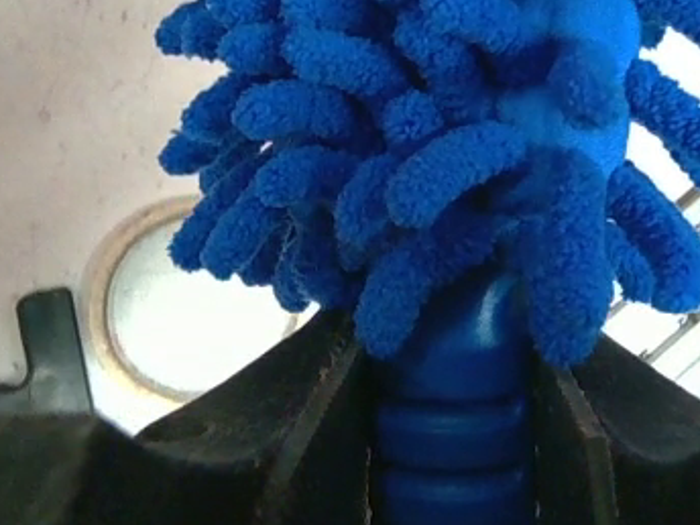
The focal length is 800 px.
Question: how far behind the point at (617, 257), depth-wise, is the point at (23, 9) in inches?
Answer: 9.9 inches

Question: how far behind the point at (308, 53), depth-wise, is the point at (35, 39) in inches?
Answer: 10.1 inches

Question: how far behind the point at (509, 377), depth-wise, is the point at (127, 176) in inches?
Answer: 10.0 inches

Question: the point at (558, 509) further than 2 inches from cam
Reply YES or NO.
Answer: YES

